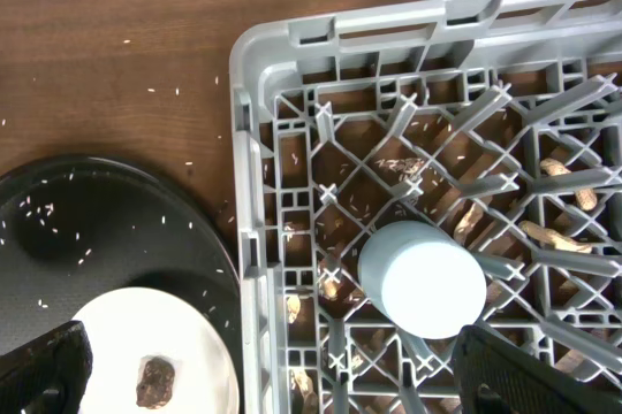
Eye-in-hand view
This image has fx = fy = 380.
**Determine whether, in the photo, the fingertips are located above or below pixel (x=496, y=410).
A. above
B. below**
A. above

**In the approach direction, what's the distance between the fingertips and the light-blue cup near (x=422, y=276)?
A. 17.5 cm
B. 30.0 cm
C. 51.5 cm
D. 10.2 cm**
D. 10.2 cm

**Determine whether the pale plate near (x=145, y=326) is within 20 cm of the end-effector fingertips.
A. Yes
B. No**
B. No

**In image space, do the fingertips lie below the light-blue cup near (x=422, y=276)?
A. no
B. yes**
B. yes

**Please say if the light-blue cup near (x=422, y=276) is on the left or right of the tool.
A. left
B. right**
B. right

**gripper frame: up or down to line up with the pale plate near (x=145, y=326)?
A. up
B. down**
B. down

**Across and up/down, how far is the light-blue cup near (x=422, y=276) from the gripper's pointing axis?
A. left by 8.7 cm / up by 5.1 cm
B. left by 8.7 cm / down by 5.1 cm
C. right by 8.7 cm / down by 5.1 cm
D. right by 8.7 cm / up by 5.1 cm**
C. right by 8.7 cm / down by 5.1 cm

